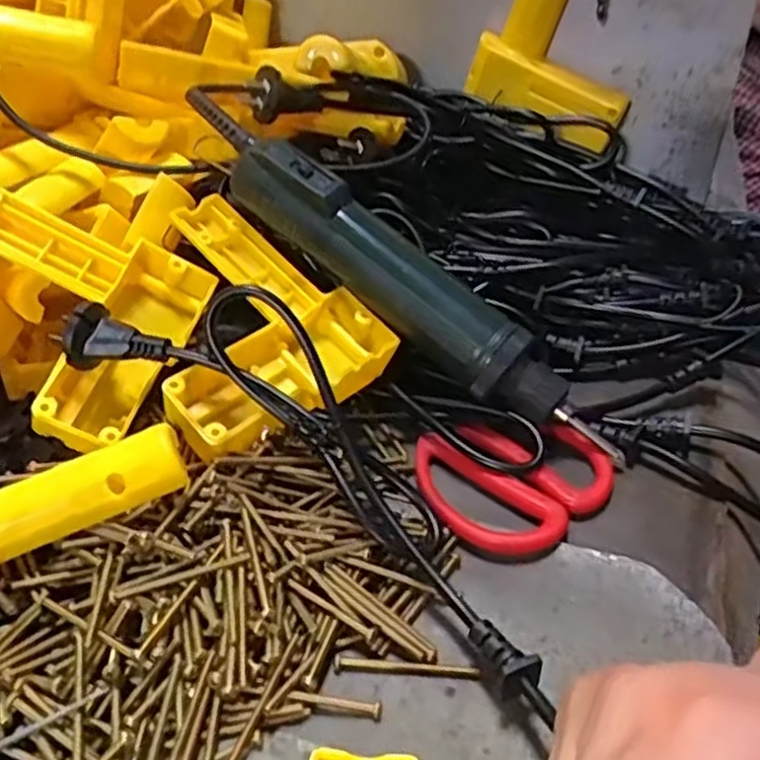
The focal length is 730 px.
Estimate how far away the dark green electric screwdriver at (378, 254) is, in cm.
38.4
